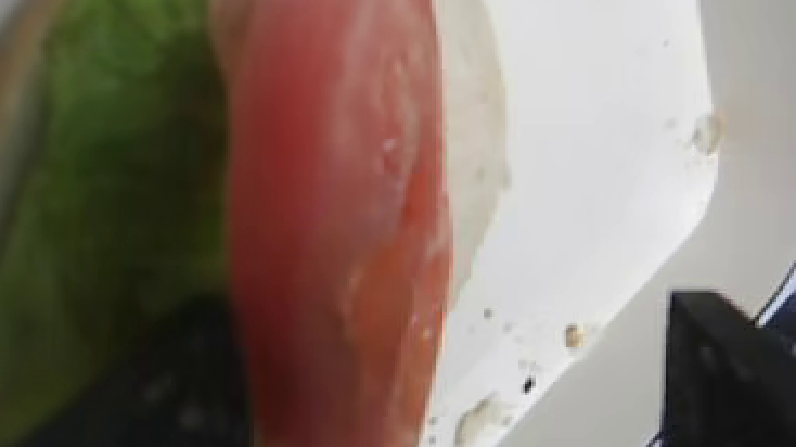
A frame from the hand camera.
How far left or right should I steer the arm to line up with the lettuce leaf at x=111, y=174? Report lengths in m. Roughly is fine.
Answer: 0.04 m to the left.
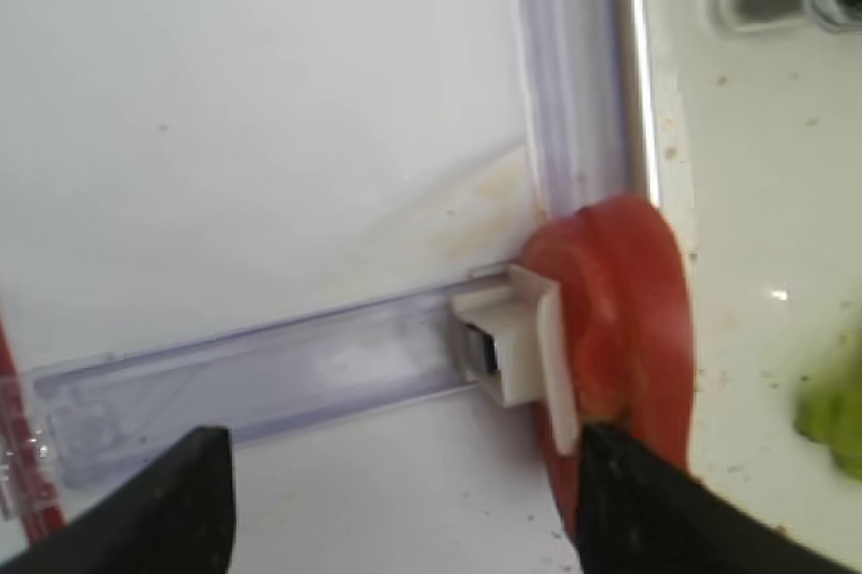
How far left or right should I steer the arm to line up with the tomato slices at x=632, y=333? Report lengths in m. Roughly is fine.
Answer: 0.05 m to the right.
